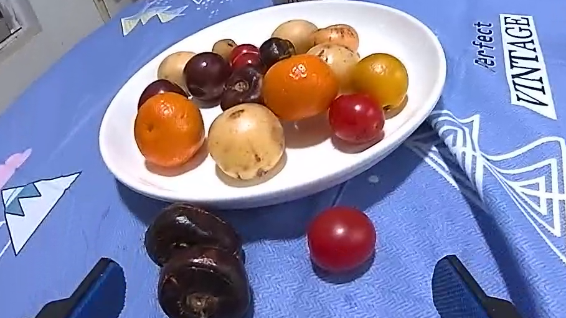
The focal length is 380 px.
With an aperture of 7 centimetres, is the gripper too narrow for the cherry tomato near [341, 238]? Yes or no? No
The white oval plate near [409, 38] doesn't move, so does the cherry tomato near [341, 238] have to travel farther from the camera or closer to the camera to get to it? farther
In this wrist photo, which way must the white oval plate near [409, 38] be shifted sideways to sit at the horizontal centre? left
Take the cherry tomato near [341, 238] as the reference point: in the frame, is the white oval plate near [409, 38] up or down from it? up
